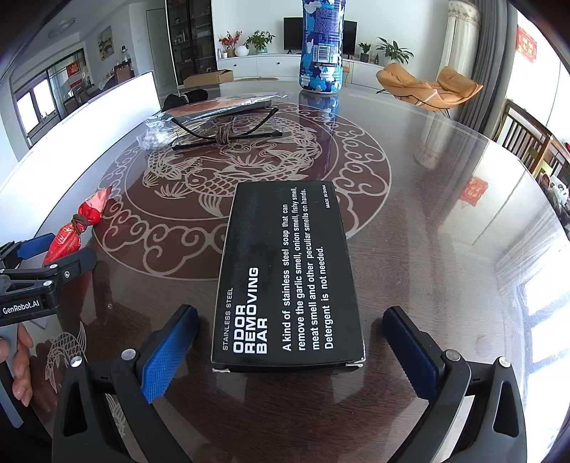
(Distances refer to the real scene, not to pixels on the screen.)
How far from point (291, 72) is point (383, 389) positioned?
3.00m

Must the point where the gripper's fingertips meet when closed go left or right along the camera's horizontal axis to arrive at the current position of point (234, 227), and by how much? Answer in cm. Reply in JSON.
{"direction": "left", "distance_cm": 2.7}

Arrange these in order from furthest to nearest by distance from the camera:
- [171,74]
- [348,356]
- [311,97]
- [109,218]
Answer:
[171,74]
[311,97]
[109,218]
[348,356]

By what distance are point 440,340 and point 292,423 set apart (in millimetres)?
97

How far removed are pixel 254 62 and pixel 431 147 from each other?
2962 millimetres

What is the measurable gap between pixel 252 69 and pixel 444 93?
7.587 ft

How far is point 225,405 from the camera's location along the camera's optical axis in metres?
0.09

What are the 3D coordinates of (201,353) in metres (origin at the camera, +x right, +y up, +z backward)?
(-0.047, -0.059, -0.101)

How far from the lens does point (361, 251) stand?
140 millimetres

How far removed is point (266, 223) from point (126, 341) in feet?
0.38

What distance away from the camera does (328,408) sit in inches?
3.34

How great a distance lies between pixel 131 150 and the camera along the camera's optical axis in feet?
0.80

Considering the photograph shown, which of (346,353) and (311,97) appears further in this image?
(311,97)

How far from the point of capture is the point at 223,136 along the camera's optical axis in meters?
0.22

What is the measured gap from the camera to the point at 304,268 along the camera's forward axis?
0.09 metres

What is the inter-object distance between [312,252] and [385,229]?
0.275 ft

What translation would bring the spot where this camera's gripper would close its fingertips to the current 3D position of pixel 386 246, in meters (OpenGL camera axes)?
(0.067, 0.035, -0.013)

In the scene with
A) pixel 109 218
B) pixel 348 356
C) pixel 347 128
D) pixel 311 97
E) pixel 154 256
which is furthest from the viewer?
pixel 311 97

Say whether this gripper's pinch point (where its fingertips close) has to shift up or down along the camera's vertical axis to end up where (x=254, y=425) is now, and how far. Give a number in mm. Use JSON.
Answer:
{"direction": "down", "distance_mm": 53}

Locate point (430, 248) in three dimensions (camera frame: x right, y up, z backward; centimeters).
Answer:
(10.8, -0.3, -14.1)

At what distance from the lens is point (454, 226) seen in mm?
155

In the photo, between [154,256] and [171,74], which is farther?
[171,74]

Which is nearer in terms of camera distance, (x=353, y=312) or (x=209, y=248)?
(x=353, y=312)

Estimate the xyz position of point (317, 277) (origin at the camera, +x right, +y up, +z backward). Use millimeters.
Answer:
(12, -14, -89)

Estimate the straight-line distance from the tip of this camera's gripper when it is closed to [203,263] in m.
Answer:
0.06

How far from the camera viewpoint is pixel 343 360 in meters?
0.07

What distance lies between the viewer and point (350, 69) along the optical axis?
74.19 inches
